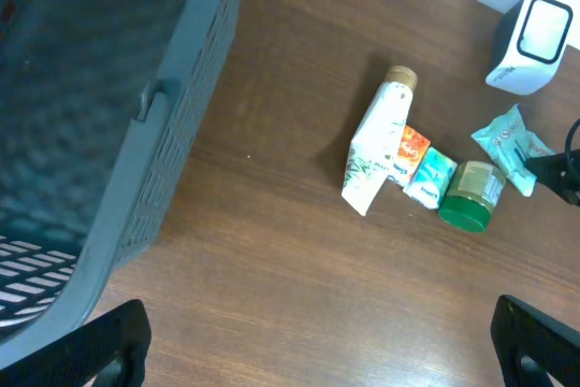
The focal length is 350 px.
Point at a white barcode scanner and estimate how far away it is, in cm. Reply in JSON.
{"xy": [533, 28], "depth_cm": 50.7}
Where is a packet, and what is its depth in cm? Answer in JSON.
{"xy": [511, 144], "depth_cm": 53.0}
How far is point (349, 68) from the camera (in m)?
0.52
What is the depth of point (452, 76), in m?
0.56
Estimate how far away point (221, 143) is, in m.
0.47
